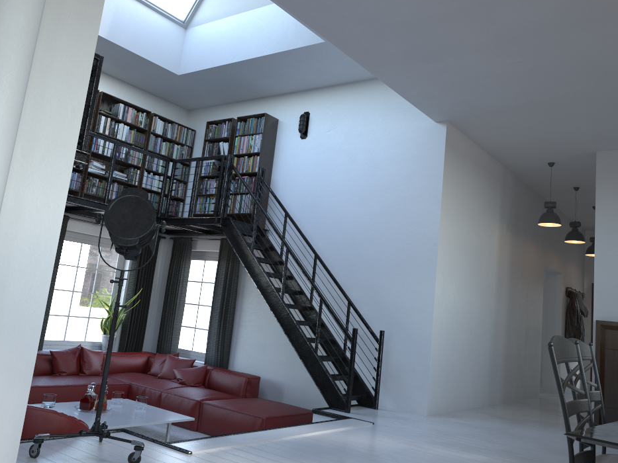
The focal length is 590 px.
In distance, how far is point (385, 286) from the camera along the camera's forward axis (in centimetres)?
692

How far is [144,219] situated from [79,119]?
2.48 feet

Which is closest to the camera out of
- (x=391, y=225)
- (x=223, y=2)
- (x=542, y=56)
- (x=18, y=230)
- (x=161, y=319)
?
(x=18, y=230)

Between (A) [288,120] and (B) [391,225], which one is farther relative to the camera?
(A) [288,120]

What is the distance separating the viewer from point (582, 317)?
11.4 m

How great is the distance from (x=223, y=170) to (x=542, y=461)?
4.88 meters

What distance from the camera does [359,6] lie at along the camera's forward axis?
4.49 m

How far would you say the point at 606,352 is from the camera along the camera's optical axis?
22.5 feet

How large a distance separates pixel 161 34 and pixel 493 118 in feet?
14.9

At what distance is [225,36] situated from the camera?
7705mm

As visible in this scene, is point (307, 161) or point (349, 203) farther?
point (307, 161)

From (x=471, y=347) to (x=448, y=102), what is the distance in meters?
3.10

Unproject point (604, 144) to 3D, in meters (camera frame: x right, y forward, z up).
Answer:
(3.56, 7.02, 1.05)

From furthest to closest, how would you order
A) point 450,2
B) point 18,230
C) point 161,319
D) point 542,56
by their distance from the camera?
point 161,319, point 542,56, point 450,2, point 18,230

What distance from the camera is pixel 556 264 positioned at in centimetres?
1067

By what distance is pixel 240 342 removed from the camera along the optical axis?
8.09 metres

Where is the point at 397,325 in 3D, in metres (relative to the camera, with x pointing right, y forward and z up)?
(1.01, 6.74, -1.06)

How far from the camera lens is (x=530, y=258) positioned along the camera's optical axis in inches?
370

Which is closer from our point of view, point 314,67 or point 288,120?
point 314,67

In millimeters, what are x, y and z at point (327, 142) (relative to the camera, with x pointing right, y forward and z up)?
(249, 7807, 1193)

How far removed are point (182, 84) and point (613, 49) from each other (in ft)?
19.0

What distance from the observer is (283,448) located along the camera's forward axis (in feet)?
13.6

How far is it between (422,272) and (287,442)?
2950 millimetres
